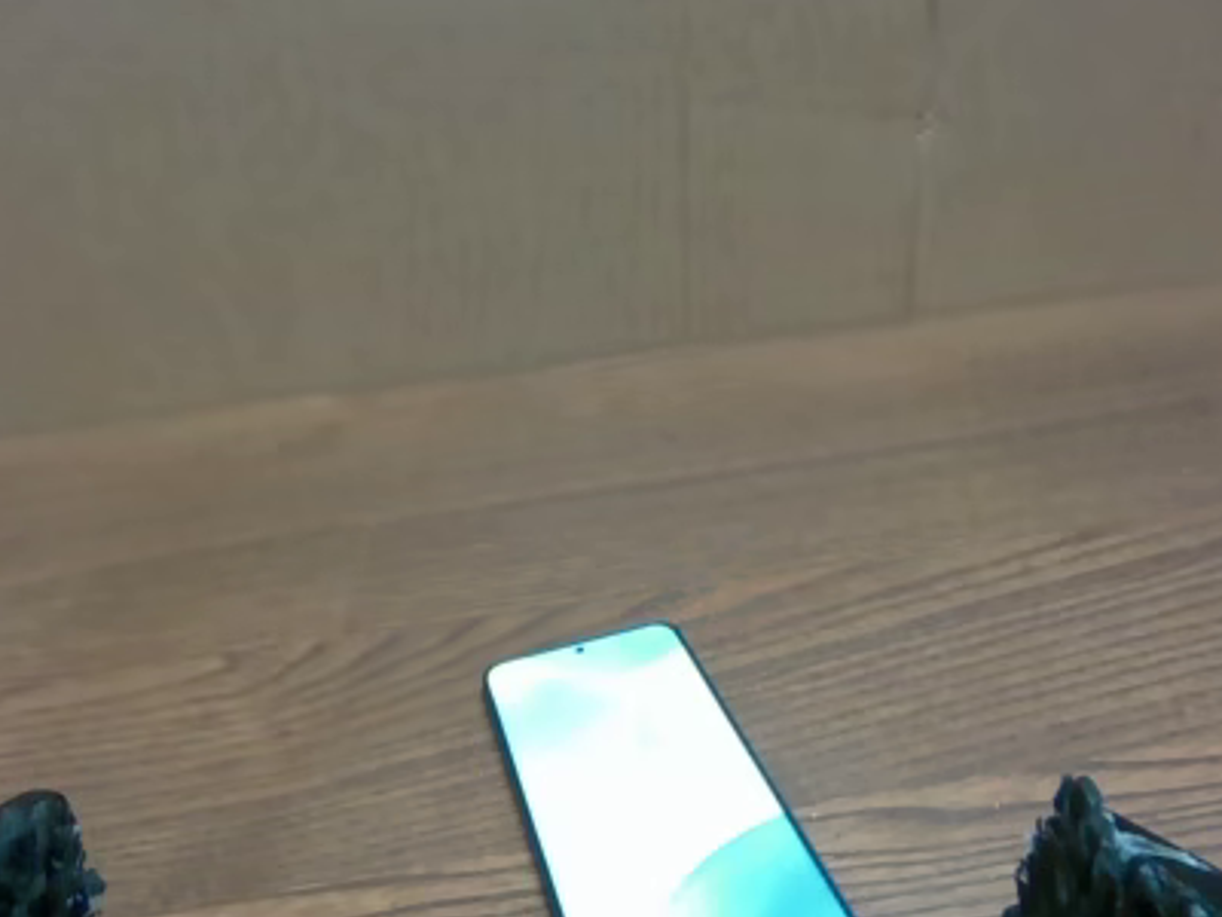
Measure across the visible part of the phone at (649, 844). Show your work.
Actual size ≈ 7.3 cm
Edge pixels: (545, 880), (780, 801)
Size in the image = √((780 - 545)² + (880 - 801)²) = 248 px
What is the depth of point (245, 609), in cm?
41.8
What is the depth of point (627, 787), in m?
0.31
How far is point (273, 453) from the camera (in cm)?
53.7
